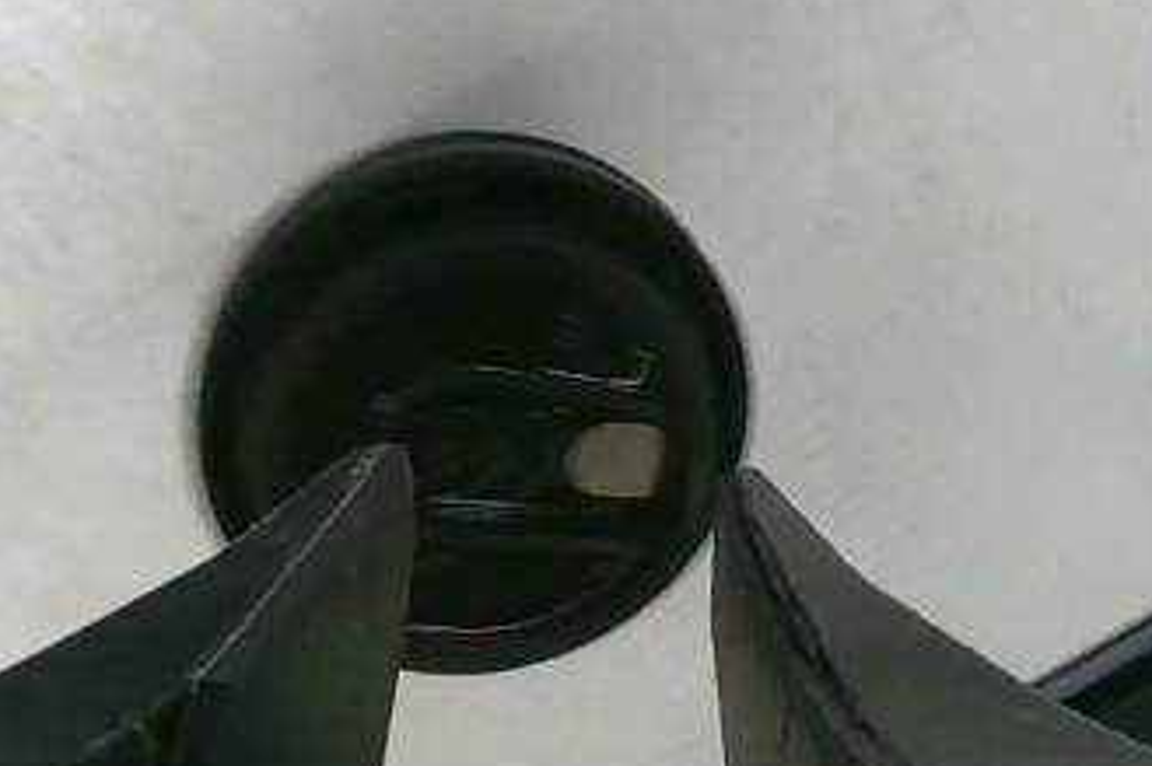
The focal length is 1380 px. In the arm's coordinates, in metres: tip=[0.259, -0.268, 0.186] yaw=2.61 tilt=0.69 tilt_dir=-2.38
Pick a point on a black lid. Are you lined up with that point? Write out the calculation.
Black lid: at (481, 299)
Spot straight below the gripper: (487, 363)
Error right in the image: about -0.001 m
Error up in the image: about 0.010 m
Image right, in the arm's axes = (cos(yaw), sin(yaw)) = (cos(2.61), sin(2.61)) = (-0.862, 0.507)
Image up, in the arm's axes = (-sin(yaw), cos(yaw)) = (-0.507, -0.862)
Move = error right * image right + error up * image up = -0.001 * (-0.862, 0.507) + 0.010 * (-0.507, -0.862) = (-0.004, -0.009) m
Goal = tip + move = (0.259, -0.268) + (-0.004, -0.009) = (0.255, -0.277) m
Length of the move = sqrt((-0.004)^2 + (-0.009)^2) = 0.010 m
Lined up (within 0.02 m)? 0.010 < 0.02, so yes
